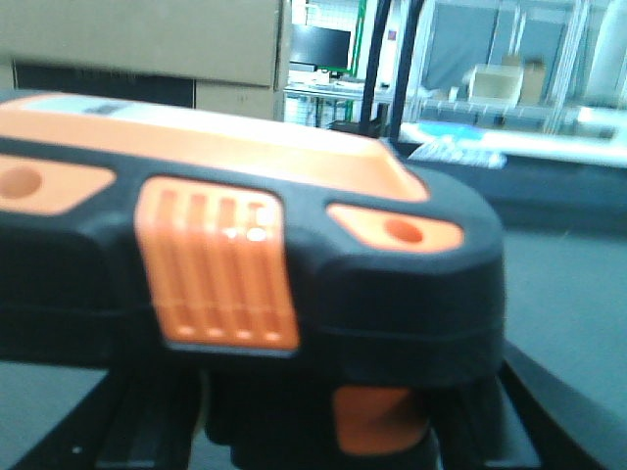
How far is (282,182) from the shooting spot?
69 mm

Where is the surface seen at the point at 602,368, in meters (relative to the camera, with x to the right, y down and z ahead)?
(0.221, 0.116, 0.381)

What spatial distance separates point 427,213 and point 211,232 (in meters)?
0.03

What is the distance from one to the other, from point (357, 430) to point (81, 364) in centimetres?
4.0

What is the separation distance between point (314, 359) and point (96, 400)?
38mm

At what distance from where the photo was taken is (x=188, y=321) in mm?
63

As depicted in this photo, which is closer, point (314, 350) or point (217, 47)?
point (314, 350)

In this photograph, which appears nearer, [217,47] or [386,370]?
[386,370]

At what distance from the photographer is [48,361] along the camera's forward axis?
64mm

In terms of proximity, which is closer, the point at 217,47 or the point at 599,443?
the point at 599,443

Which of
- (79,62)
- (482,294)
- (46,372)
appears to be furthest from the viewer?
(79,62)

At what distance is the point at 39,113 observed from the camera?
80mm

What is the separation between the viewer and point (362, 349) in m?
0.07

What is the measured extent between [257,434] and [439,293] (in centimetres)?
5.1

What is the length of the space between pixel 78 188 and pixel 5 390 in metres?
0.30

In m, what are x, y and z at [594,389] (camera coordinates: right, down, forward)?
(0.200, 0.123, 0.355)

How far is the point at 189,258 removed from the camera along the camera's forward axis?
0.198 ft

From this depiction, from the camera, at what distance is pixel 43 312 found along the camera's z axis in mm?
61

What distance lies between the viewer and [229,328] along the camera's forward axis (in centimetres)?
6.4

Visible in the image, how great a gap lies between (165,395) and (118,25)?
688 millimetres

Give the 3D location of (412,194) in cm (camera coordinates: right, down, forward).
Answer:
(1.5, -0.4, 7.4)

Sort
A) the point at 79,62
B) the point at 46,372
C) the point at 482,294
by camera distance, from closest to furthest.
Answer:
the point at 482,294 → the point at 46,372 → the point at 79,62

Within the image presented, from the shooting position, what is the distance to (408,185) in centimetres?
7.7
